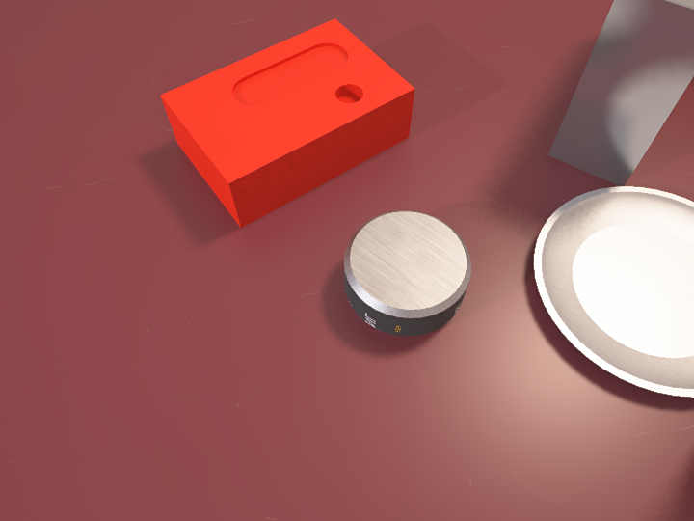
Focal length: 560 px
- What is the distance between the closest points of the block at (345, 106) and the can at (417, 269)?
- 6.8 centimeters
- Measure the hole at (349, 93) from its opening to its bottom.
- 1.0 centimeters
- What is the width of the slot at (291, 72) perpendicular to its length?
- 3.5 centimeters
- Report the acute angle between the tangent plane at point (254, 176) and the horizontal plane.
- 89°
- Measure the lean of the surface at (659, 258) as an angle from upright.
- 90°
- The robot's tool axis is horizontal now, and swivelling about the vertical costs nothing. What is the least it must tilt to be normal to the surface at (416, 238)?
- 90°
